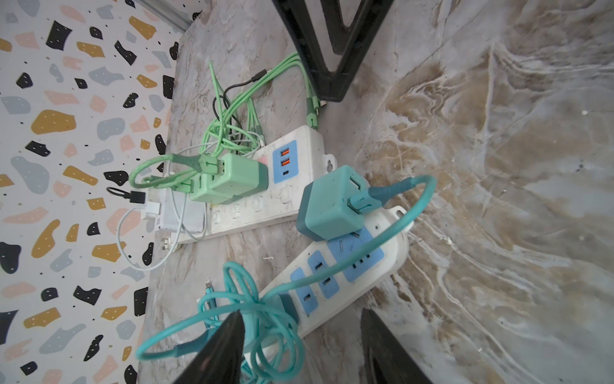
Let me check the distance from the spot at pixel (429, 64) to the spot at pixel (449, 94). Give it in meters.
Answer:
0.030 m.
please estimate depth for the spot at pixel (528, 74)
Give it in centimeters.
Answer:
13.1 cm.
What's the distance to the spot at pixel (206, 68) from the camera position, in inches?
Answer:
17.0 in.
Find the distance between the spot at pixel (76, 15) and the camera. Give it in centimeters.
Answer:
43.5 cm.
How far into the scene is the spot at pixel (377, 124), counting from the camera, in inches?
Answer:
7.4 in.
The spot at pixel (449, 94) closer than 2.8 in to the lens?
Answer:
No.
